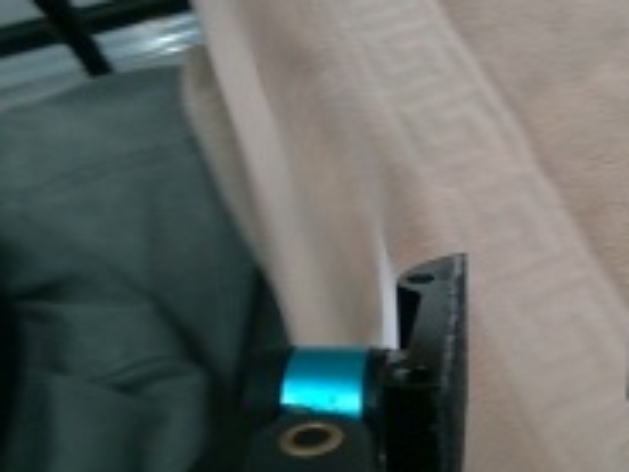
**how far away is point <521, 8> from the camera in this shot
Tell me briefly.**
The range from the camera to point <521, 8> is 31.7 cm.

**Is point <227, 295> located more distant from the camera compared to point <576, 453>?**
Yes.

**which is deeper point <589, 306> or point <70, 118>
Tell me briefly.**
For point <589, 306> versus point <70, 118>, the deeper object is point <70, 118>.

